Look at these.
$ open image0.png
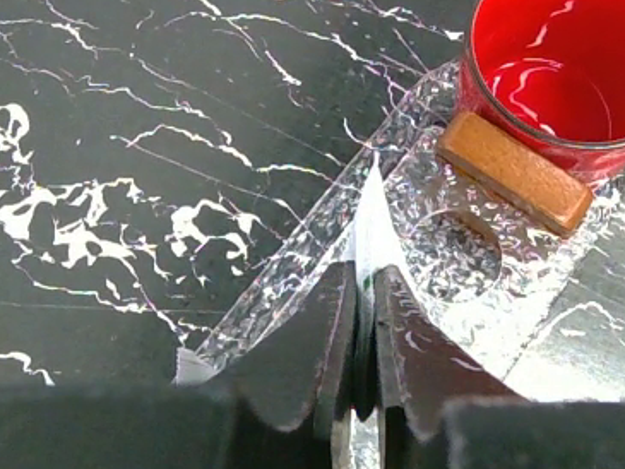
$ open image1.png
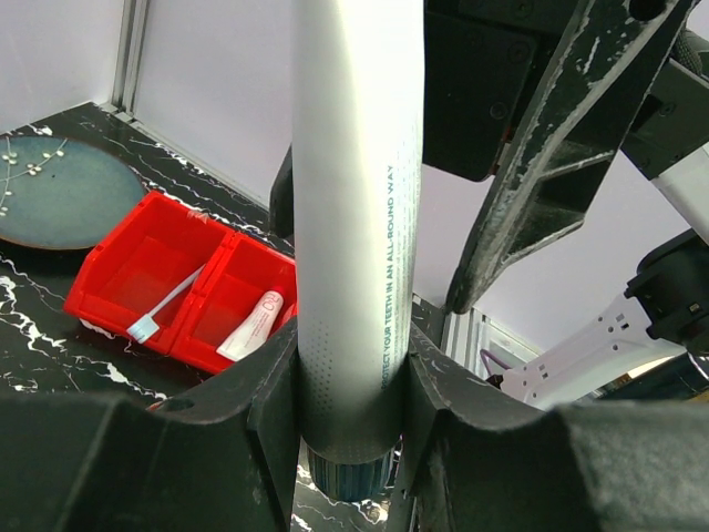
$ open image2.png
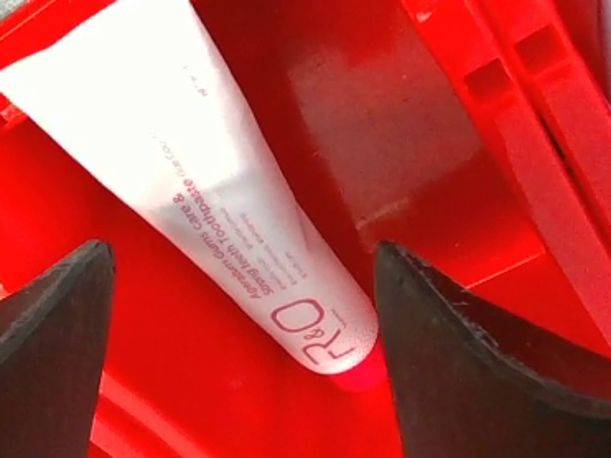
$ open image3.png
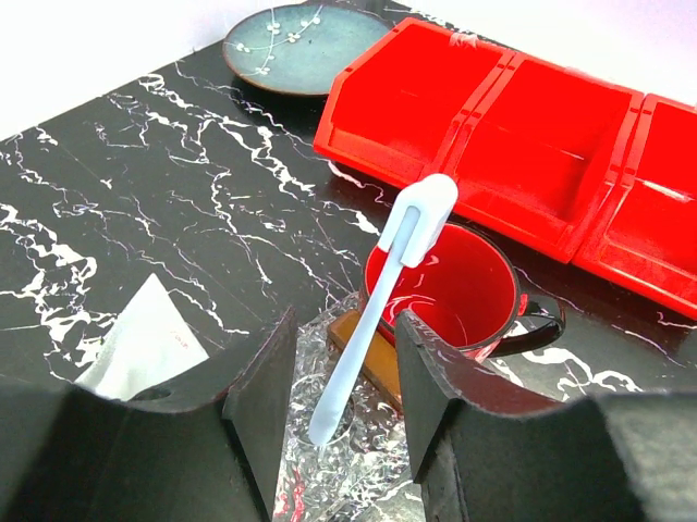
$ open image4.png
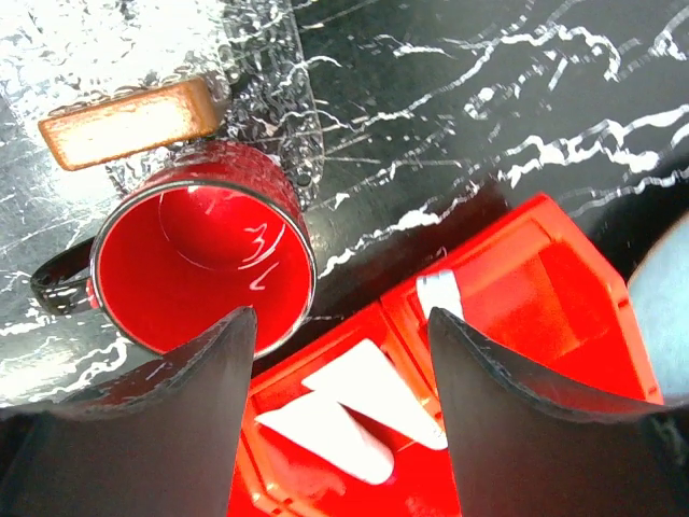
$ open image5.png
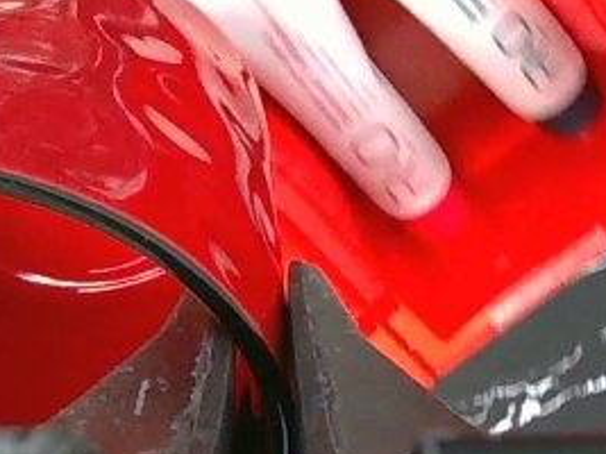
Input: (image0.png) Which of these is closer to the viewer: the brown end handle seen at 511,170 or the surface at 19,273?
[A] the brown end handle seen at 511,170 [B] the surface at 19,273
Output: A
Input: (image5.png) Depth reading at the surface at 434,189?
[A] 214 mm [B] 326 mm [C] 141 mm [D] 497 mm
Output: B
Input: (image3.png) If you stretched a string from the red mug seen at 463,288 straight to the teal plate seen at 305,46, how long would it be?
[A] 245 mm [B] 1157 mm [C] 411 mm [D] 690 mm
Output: C
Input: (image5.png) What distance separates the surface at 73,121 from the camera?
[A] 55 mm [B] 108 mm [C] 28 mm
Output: B
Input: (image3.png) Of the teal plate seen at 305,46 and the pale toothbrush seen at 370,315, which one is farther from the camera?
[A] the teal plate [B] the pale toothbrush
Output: A
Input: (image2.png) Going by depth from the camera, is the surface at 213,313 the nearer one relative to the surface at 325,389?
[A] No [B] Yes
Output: B
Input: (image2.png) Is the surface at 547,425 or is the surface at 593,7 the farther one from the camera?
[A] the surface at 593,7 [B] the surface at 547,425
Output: A
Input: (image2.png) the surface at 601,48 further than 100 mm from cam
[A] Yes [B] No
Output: A
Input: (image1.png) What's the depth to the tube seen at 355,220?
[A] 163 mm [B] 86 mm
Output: B
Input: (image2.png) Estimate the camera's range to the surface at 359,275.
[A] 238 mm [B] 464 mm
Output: A
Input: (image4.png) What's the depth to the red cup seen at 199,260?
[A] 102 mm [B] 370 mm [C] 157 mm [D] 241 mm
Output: D
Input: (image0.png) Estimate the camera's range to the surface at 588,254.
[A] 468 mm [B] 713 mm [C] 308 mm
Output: C
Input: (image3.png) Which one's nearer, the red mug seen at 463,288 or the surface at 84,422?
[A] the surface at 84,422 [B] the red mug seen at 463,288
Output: A
